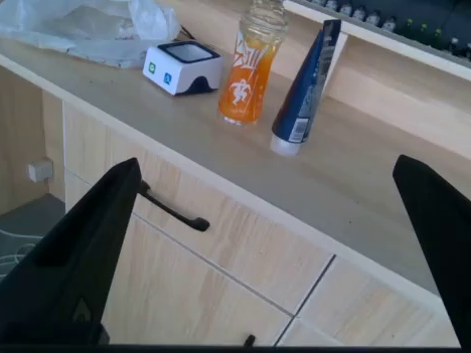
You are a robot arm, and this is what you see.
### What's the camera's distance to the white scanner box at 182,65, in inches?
21.3 inches from the camera.

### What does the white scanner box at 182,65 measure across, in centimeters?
Around 14.1 centimeters, I'd say.

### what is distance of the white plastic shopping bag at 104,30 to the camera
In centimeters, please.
The camera is 74.7 centimeters from the white plastic shopping bag at 104,30.

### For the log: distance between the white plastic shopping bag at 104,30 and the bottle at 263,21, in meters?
approx 0.478 meters

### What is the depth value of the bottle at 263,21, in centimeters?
Roughly 43.8 centimeters from the viewpoint.

